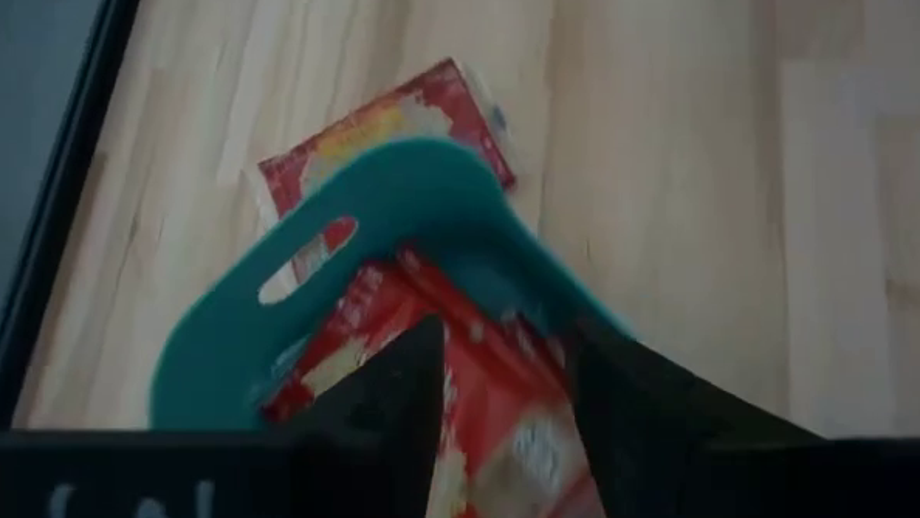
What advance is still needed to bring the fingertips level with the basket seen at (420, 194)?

14.5 centimetres ahead.

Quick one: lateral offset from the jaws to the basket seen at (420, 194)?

From here, 3.3 centimetres to the left.

